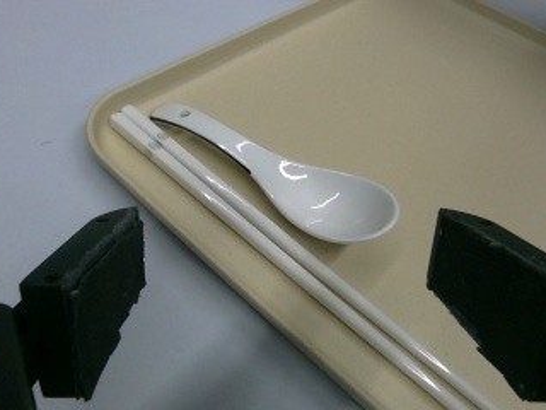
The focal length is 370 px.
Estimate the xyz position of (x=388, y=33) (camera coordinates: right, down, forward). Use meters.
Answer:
(0.095, -0.143, 0.311)

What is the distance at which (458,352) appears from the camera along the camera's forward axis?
15.9 cm

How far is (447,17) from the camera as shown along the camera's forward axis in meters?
0.352

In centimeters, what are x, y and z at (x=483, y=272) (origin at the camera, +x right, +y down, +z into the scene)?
(4.5, 1.4, 8.1)

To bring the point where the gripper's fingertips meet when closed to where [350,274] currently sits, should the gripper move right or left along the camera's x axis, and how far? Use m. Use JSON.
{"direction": "right", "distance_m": 0.031}

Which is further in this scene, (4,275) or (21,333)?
(4,275)

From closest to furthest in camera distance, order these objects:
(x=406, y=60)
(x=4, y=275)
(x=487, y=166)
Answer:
1. (x=4, y=275)
2. (x=487, y=166)
3. (x=406, y=60)

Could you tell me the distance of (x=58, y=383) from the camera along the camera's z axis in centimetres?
6.4

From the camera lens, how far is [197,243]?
0.513 ft

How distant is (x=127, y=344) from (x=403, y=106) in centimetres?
22.1

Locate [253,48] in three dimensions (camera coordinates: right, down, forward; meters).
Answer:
(-0.014, -0.110, 0.259)

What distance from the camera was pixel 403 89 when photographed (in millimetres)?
267

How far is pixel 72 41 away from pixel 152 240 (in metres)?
0.159

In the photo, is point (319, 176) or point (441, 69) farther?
point (441, 69)

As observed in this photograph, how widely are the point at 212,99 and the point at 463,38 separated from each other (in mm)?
247

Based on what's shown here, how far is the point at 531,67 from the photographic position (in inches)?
12.70

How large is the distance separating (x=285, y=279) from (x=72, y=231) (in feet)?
0.315

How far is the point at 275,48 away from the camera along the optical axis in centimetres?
26.6

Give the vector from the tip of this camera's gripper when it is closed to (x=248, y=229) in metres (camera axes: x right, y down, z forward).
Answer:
(-0.016, 0.005, 0.057)

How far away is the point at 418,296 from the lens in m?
0.172

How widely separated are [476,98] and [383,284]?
0.610 ft

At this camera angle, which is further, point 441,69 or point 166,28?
point 441,69

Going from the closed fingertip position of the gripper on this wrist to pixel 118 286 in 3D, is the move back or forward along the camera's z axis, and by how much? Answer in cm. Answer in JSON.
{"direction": "back", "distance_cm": 3.4}

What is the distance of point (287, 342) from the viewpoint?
0.149m

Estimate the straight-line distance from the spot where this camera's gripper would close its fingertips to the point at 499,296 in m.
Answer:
0.056

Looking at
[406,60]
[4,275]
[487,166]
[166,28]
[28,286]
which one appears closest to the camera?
[28,286]

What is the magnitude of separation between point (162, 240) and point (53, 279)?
10.3 cm
